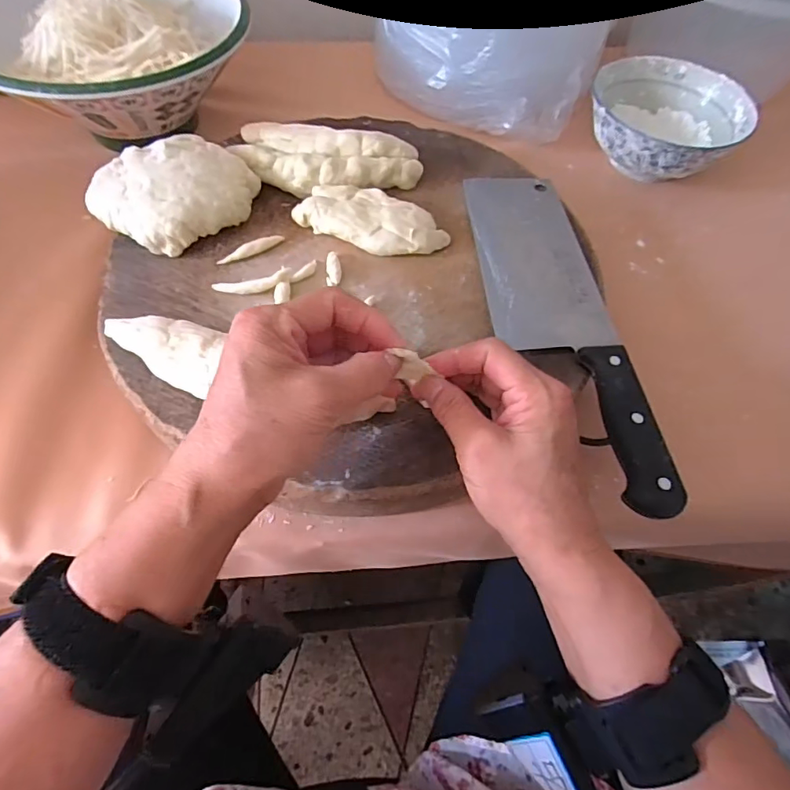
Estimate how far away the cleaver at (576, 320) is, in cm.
34.4
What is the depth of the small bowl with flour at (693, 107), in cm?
48.5
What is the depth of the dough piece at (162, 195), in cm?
37.0
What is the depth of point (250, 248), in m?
0.362
